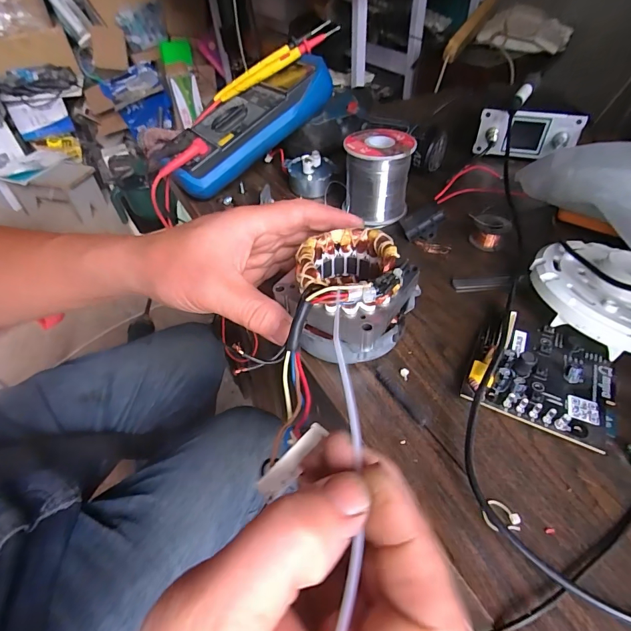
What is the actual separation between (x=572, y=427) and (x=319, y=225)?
191 mm

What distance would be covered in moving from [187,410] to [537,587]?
52.5 cm

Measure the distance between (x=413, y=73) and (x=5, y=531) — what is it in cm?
139.2

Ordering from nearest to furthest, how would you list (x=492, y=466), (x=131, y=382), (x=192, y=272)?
1. (x=492, y=466)
2. (x=192, y=272)
3. (x=131, y=382)

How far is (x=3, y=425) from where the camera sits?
0.42 metres

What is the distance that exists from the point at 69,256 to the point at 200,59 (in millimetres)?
2307

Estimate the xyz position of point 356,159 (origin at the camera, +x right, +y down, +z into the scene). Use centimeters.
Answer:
(3.5, -13.3, 32.8)

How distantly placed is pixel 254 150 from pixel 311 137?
0.07 meters

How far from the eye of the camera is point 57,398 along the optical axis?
0.46 meters

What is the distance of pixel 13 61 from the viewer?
6.481 feet

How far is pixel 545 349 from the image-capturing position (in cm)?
24.8

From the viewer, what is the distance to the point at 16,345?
1.25m

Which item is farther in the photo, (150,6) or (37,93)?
(150,6)

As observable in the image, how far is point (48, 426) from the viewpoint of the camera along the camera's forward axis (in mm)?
441

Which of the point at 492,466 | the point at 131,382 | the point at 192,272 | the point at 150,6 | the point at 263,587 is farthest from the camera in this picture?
the point at 150,6

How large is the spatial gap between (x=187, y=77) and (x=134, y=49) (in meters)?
0.56

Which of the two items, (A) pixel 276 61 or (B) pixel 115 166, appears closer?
(A) pixel 276 61

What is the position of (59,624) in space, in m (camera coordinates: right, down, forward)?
(-0.208, 0.251, 0.312)

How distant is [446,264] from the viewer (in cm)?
31.8

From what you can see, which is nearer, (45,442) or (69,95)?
(45,442)

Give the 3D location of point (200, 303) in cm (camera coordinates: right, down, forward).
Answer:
(-7.0, -0.8, 23.3)

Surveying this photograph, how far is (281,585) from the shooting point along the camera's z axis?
10.8cm

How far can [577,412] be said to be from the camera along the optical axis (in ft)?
0.71
